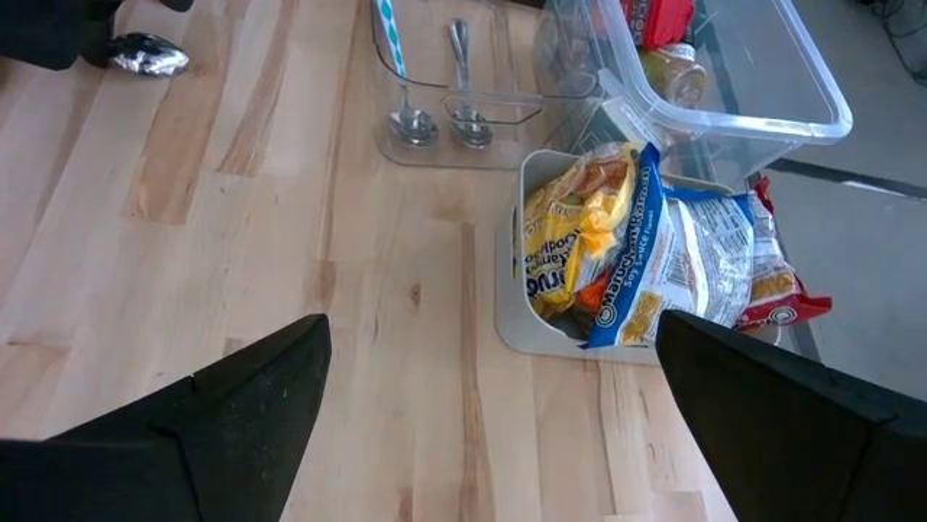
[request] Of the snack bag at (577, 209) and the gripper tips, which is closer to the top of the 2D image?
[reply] The snack bag at (577, 209) is nearer the top of the 2D image than the gripper tips.
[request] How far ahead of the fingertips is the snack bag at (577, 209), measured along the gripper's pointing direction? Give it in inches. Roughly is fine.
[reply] I'd say 8 inches.
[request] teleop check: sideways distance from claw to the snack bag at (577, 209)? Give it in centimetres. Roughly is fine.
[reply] My estimate is 7 centimetres to the right.
